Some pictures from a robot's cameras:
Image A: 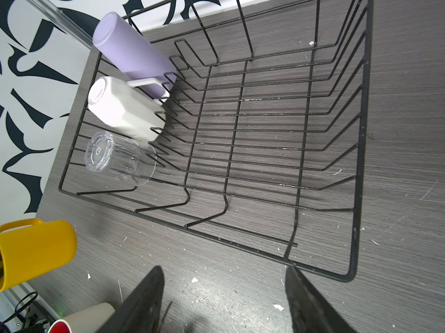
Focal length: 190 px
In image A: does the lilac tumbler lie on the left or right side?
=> left
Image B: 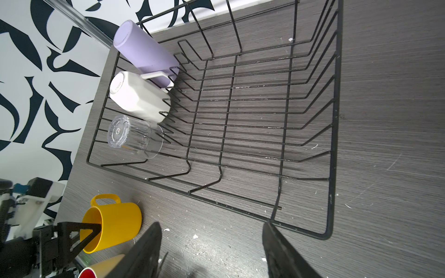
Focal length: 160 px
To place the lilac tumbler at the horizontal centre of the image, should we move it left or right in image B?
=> right
